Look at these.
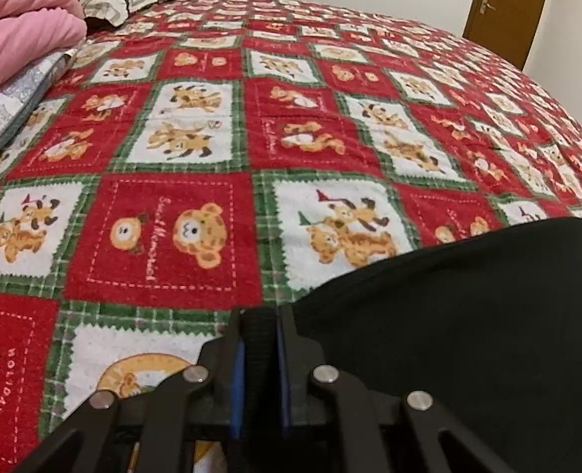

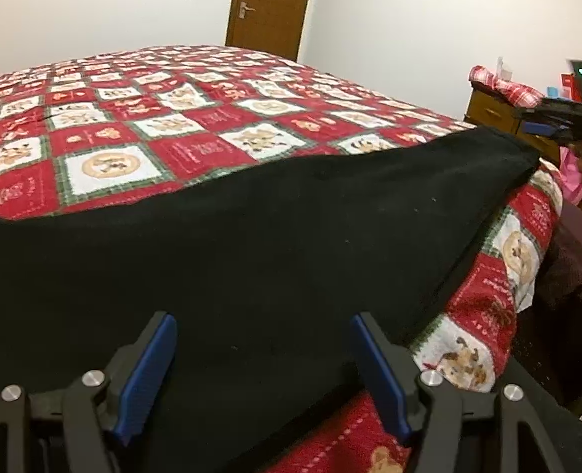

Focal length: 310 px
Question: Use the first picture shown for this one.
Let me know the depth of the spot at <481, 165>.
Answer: 26.3 centimeters

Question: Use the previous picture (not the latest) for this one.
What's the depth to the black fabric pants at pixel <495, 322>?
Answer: 13.1 centimeters

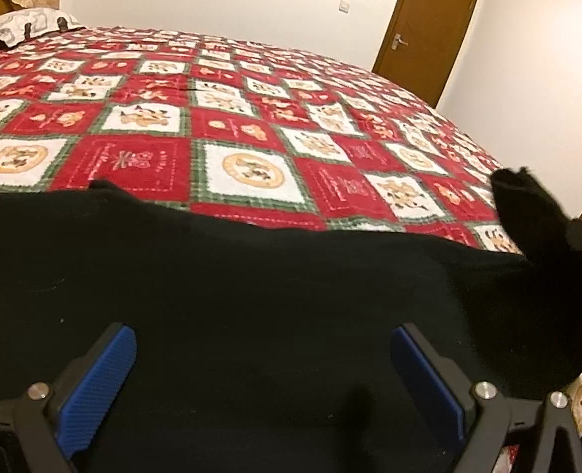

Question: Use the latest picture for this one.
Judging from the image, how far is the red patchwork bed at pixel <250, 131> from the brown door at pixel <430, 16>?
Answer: 294.4 centimeters

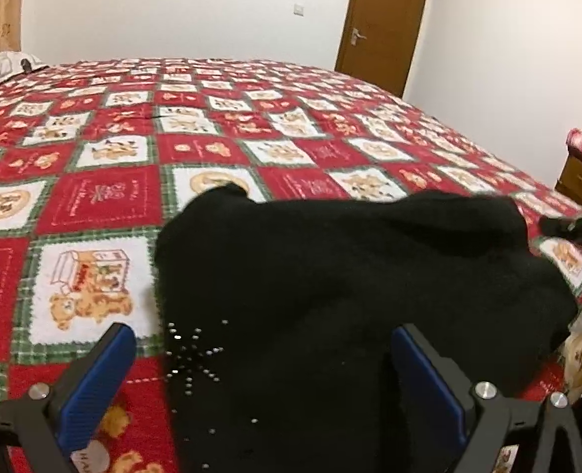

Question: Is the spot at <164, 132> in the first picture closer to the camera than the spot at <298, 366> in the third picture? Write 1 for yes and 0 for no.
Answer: 0

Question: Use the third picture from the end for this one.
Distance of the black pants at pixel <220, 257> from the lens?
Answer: 15.1 centimeters

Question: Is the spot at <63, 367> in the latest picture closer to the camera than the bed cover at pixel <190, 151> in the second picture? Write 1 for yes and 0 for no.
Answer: 1

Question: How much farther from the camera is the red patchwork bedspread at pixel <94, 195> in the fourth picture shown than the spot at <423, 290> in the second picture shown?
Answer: 2.9 centimeters

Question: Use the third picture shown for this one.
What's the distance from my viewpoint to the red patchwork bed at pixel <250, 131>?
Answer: 31.1 centimeters

